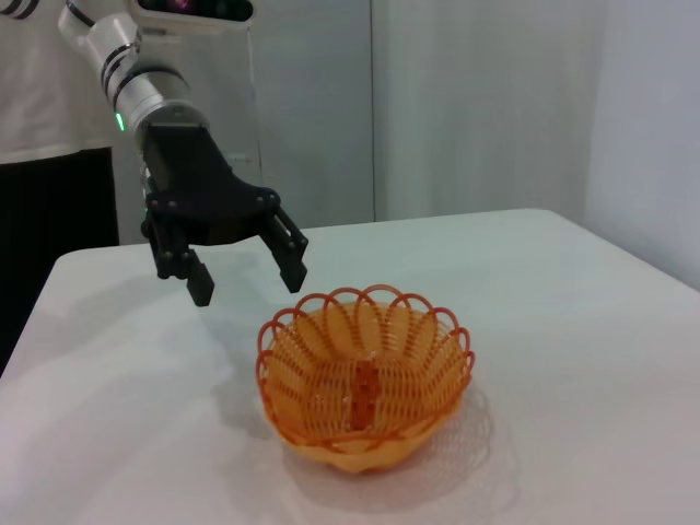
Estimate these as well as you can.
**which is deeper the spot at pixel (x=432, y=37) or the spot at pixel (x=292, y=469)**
It would be the spot at pixel (x=432, y=37).

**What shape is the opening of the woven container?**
Its opening is round, with a scalloped edge made of loops.

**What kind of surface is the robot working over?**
It is working over a smooth white tabletop.

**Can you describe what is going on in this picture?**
A robot arm with a black two-fingered gripper reaches in from the upper left over a white table. An orange woven basket with a looped red-orange rim sits on the table, with a small reddish-orange object inside it. Pale grey panels and a white wall are in the background.

